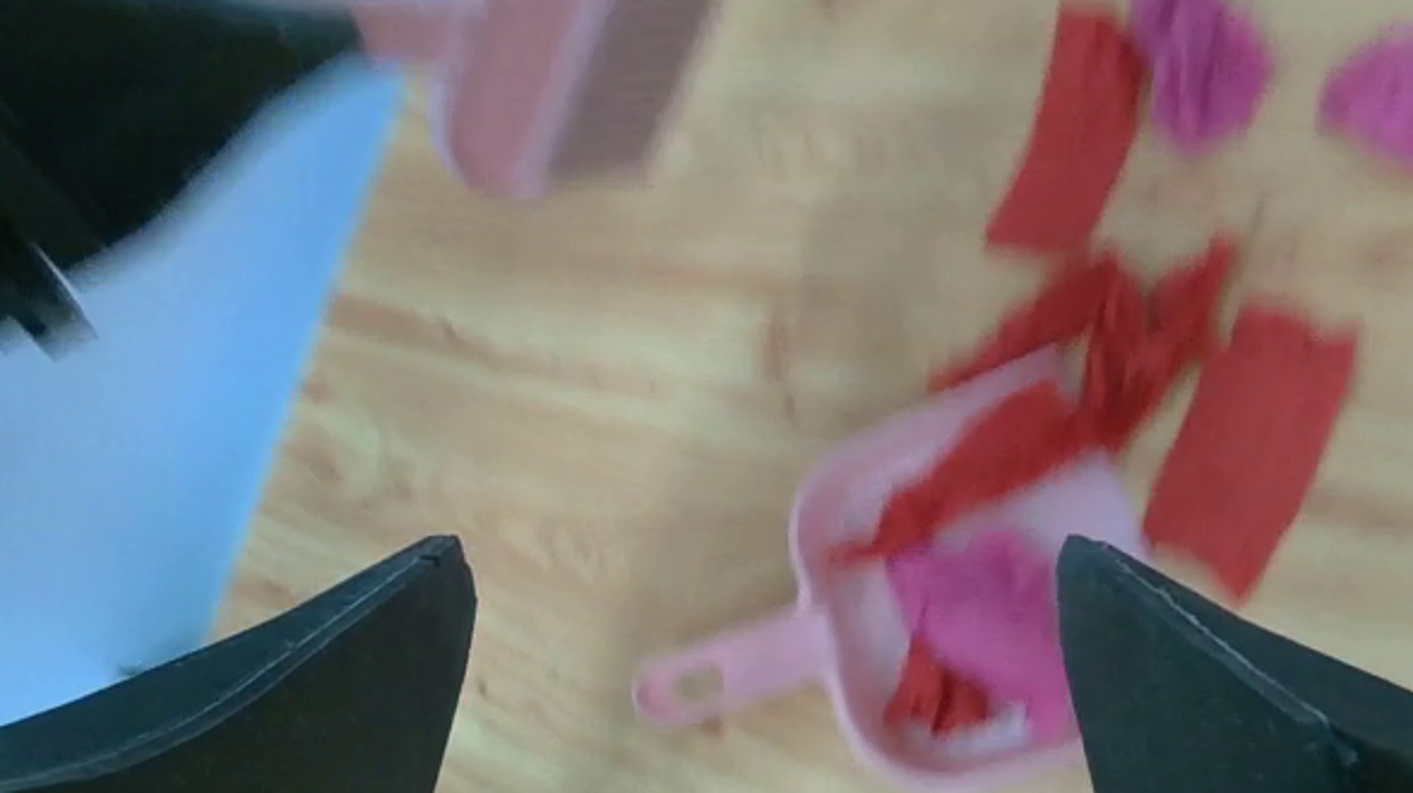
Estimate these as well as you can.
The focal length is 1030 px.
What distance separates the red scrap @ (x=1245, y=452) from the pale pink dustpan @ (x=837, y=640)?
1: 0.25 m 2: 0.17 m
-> 2
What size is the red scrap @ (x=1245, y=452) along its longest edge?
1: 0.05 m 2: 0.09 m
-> 2
